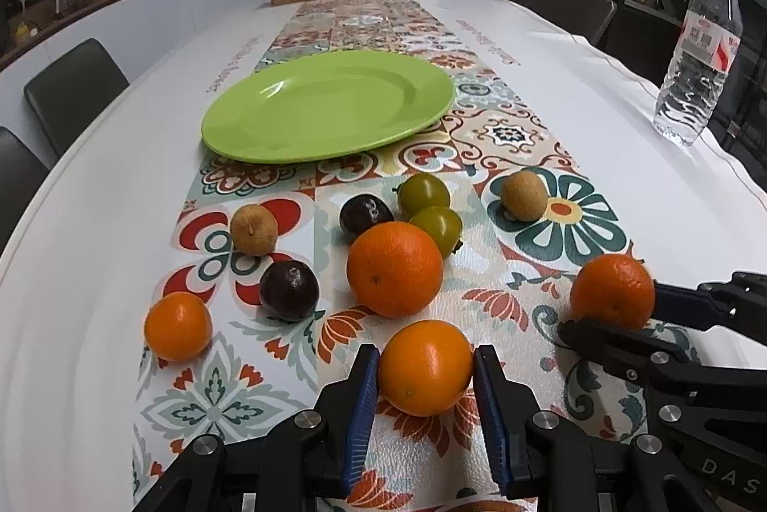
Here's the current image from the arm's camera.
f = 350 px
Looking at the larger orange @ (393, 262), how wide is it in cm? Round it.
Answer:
4 cm.
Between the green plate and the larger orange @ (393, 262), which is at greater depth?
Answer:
The green plate.
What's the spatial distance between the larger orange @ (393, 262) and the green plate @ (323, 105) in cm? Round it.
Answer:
21 cm.
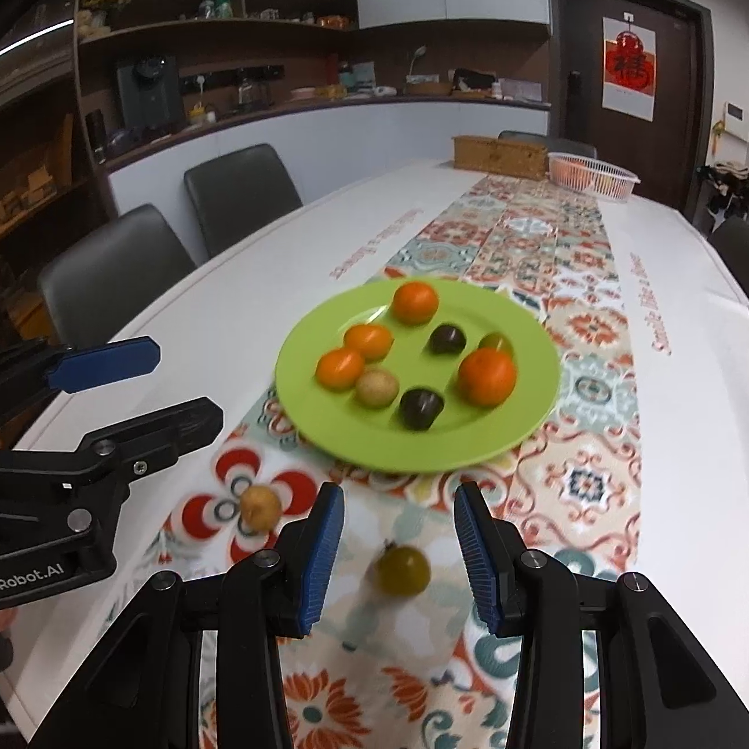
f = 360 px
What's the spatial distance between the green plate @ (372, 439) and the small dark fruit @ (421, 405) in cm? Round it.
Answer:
4 cm.
